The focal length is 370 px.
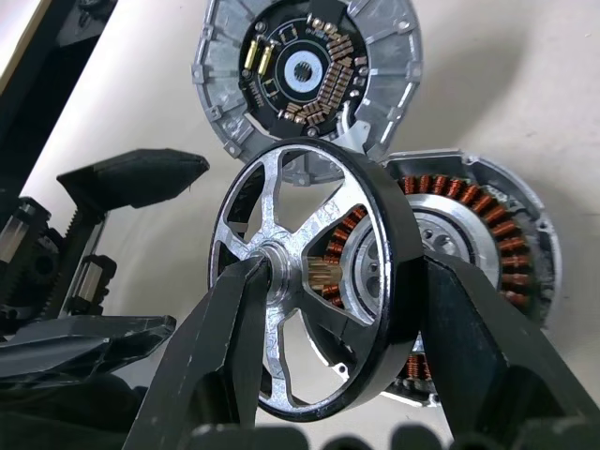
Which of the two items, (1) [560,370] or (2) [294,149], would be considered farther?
(2) [294,149]

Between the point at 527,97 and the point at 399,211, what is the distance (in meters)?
0.125

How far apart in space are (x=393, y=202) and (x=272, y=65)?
0.105m

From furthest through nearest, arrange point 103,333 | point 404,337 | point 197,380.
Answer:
point 103,333 → point 404,337 → point 197,380

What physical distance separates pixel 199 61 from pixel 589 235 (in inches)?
6.89

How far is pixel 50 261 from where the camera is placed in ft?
0.545

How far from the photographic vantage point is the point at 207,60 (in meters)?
0.166

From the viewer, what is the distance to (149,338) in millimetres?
111

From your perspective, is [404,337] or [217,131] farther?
[217,131]

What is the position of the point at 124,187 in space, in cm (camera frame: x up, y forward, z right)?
(1.9, 18.5, -8.6)

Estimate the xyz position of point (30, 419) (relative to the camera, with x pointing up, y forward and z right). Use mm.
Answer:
(-91, 171, -124)

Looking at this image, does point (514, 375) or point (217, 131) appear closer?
point (514, 375)

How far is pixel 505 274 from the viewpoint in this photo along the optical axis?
13.0 centimetres

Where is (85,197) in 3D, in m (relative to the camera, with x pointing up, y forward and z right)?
(0.015, 0.187, -0.107)

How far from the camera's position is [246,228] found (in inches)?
5.40

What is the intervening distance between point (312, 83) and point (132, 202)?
0.358 feet

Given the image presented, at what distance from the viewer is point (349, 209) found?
96 millimetres

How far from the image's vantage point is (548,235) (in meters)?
0.121

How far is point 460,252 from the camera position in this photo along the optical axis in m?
0.137

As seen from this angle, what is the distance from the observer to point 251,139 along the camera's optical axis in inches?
6.87

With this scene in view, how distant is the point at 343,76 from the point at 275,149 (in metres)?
0.054

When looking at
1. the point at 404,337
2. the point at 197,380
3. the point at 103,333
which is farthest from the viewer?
the point at 103,333

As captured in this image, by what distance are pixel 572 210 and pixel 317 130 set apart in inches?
4.26
